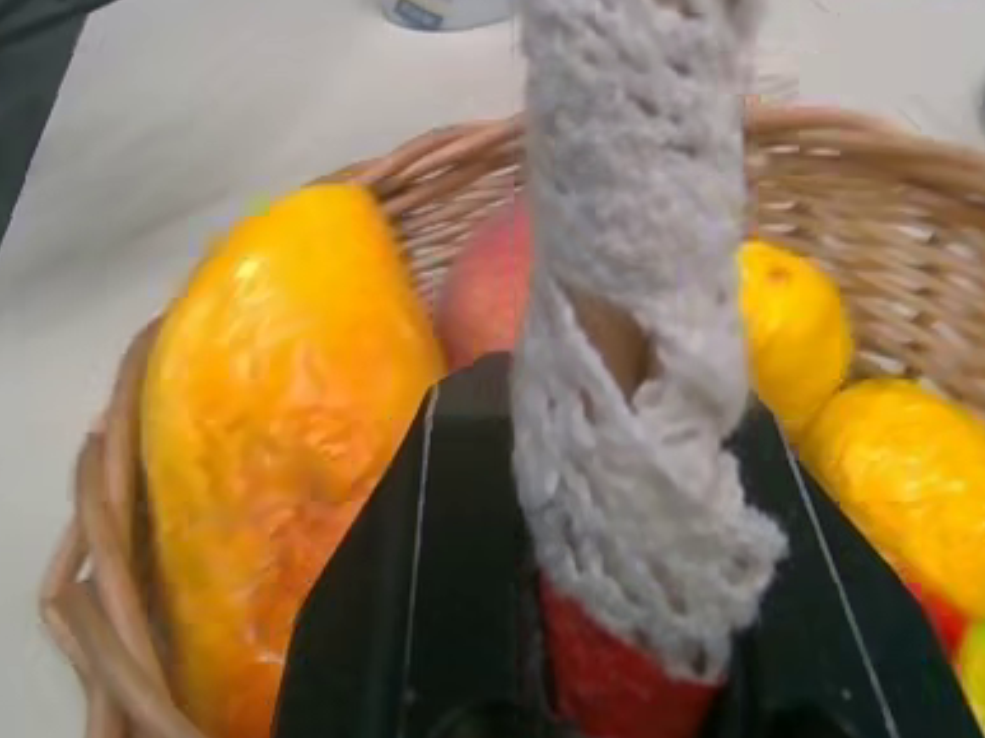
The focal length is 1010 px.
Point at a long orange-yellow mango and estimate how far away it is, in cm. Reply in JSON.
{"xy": [273, 426], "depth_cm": 16.0}
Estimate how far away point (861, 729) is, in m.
0.055
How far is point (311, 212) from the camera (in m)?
0.189
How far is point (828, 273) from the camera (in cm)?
27.1
